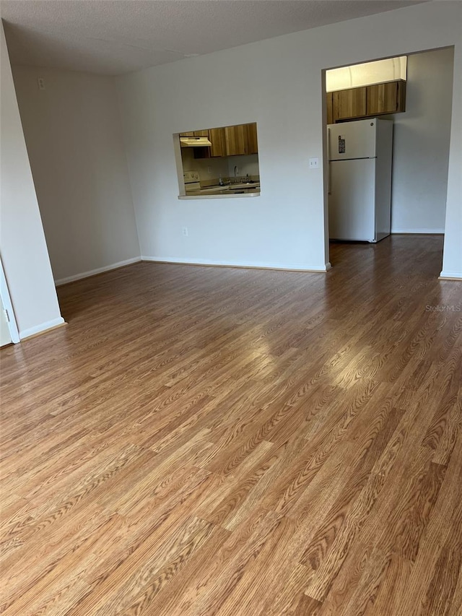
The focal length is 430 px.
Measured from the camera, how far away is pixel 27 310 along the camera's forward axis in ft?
12.1

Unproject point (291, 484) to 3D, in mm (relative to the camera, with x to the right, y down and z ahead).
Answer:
(248, 720, 1767)

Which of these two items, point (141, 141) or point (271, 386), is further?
point (141, 141)

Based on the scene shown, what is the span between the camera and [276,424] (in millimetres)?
2184

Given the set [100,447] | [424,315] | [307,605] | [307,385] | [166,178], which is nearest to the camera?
[307,605]

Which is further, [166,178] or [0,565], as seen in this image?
[166,178]

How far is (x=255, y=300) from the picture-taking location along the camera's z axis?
13.8 feet

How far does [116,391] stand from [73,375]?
454mm

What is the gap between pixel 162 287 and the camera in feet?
16.5

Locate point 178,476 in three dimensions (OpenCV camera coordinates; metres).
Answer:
(-0.23, 0.73, 1.87)

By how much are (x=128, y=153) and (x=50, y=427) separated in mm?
4785

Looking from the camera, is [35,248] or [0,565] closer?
[0,565]

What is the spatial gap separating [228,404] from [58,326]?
7.16 ft

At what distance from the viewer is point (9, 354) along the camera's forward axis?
3.39m

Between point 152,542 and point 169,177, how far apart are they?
508 centimetres

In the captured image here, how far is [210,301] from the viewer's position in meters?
4.32

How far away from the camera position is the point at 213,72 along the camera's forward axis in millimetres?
5016

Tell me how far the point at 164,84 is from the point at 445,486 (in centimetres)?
537

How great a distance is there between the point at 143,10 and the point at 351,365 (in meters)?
3.20

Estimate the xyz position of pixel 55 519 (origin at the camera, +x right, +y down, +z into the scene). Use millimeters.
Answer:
(-681, 823, 1688)

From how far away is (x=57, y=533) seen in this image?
1619 mm

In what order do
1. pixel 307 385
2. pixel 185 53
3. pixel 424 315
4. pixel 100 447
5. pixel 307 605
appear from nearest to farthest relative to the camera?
pixel 307 605 < pixel 100 447 < pixel 307 385 < pixel 424 315 < pixel 185 53

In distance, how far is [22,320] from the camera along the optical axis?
12.0 ft
